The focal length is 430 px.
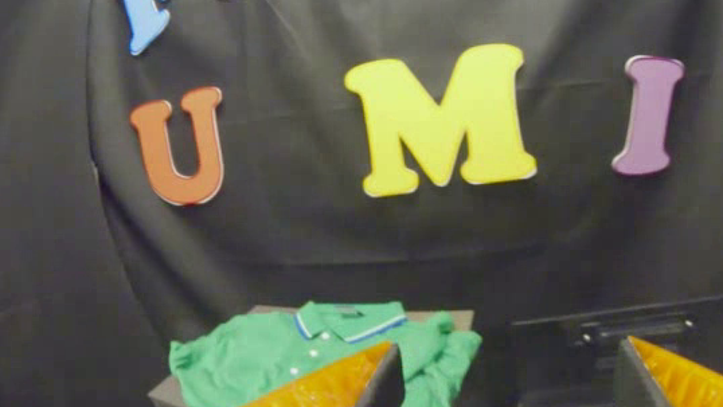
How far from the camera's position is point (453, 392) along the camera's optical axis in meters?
0.399

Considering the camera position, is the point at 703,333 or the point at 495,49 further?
the point at 495,49

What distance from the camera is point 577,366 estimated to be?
518 millimetres

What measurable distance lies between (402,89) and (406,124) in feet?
0.262

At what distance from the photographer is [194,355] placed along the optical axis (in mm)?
518

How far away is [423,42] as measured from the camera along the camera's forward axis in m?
0.791

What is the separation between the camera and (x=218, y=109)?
37.94 inches

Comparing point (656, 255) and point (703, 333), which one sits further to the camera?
point (656, 255)

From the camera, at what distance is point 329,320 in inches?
22.89

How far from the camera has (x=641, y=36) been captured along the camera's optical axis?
0.659 metres

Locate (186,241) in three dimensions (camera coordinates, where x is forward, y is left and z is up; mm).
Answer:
(1080, 480, -116)

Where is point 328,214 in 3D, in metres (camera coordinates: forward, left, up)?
(0.945, 0.073, -0.027)

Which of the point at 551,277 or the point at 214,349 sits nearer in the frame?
the point at 214,349

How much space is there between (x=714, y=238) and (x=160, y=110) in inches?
53.36

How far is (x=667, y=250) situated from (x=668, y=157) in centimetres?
23.7

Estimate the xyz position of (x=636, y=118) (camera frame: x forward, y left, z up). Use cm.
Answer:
(70.8, -52.8, 19.3)

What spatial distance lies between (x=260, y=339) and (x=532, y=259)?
1.923ft

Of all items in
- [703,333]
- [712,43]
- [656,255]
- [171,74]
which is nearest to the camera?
[703,333]

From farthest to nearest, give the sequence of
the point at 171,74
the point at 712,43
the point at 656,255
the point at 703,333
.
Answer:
the point at 171,74 → the point at 656,255 → the point at 712,43 → the point at 703,333

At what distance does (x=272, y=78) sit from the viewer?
907 millimetres

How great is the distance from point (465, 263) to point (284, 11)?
74.4cm

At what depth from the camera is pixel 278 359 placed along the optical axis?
0.505 meters

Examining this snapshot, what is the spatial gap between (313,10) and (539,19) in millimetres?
473
